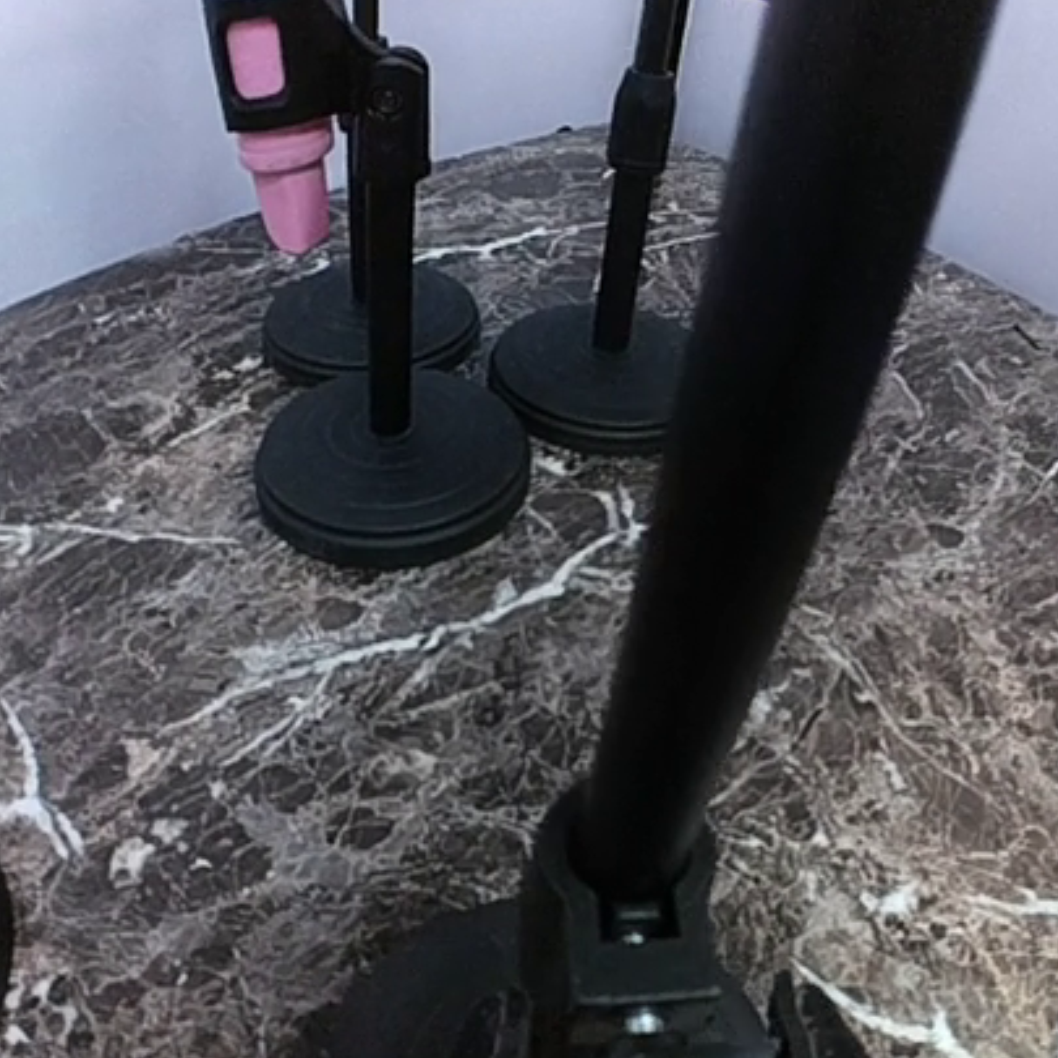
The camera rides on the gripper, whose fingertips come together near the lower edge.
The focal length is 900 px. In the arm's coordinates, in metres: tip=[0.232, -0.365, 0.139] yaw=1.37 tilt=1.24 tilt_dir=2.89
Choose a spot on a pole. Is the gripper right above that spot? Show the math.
Pole: pixel (881, 9)
Where the gripper would land: (652, 1028)
Offset right in the picture ~ -0.003 m
Offset up in the picture ~ 0.011 m
Picture right, in the arm's axes = (cos(yaw), sin(yaw)) = (cos(1.37), sin(1.37)) = (0.199, 0.980)
Picture up, in the arm's axes = (-sin(yaw), cos(yaw)) = (-0.980, 0.199)
Move = offset right * picture right + offset up * picture up = -0.003 * (0.199, 0.980) + 0.011 * (-0.980, 0.199) = (-0.011, -0.001) m
New position = tip + move = (0.232, -0.365) + (-0.011, -0.001) = (0.221, -0.366) m
Length of the move = sqrt((-0.011)**2 + (-0.001)**2) = 0.011 m
Lined up (within 0.02 m)? 0.011 < 0.02, so yes
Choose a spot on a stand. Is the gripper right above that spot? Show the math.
Stand: pixel (562, 1033)
Where the gripper would land: (652, 1028)
Offset right in the picture ~ -0.011 m
Offset up in the picture ~ -0.005 m
Picture right, in the arm's axes = (cos(yaw), sin(yaw)) = (cos(1.37), sin(1.37)) = (0.199, 0.980)
Picture up, in the arm's axes = (-sin(yaw), cos(yaw)) = (-0.980, 0.199)
Move = offset right * picture right + offset up * picture up = -0.011 * (0.199, 0.980) + (-0.005) * (-0.980, 0.199) = (0.003, -0.012) m
New position = tip + move = (0.232, -0.365) + (0.003, -0.012) = (0.235, -0.377) m
Length of the move = sqrt(0.003**2 + (-0.012)**2) = 0.012 m
Lined up (within 0.02 m)? 0.012 < 0.02, so yes
